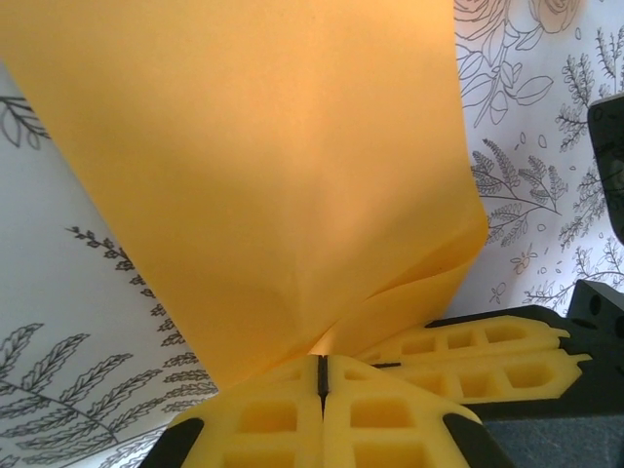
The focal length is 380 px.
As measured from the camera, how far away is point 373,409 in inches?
2.74

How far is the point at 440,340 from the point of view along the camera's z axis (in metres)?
0.11

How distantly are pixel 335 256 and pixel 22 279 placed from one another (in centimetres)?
6.6

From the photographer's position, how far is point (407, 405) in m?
0.07

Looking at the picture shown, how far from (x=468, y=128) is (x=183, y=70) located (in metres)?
0.08

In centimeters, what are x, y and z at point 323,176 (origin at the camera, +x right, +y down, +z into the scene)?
(0.2, -1.4, 9.1)

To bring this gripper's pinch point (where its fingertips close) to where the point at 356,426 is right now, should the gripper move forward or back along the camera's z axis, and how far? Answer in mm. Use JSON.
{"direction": "back", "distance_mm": 31}

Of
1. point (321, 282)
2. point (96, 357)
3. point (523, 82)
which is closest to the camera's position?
point (96, 357)

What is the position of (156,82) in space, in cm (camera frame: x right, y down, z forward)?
(-2.8, -2.7, 6.7)

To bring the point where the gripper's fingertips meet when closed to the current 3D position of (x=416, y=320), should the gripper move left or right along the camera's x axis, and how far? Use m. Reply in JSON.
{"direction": "right", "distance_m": 0.031}

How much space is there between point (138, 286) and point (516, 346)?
92 mm

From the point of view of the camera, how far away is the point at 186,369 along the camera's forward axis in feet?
0.29

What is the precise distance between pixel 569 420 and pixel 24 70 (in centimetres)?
11.1

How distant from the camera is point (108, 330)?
7.5 centimetres

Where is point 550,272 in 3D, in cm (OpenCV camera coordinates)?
(10.7, 1.7, 17.1)

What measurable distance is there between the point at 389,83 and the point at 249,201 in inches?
1.80

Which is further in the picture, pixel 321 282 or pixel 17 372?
pixel 321 282

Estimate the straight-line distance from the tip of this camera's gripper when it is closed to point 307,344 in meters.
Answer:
0.01

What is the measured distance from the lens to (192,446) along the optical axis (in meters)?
0.06

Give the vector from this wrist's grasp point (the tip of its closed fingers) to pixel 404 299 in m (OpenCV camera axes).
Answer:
(0.025, -0.014, 0.023)

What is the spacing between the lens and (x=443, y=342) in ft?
0.36

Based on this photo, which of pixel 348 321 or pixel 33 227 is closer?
pixel 33 227

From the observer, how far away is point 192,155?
0.243 feet

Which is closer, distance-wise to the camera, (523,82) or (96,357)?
(96,357)

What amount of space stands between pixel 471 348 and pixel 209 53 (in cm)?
9.6

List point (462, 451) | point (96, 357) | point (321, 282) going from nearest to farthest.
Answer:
point (462, 451)
point (96, 357)
point (321, 282)

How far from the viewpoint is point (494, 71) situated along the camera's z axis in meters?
0.11
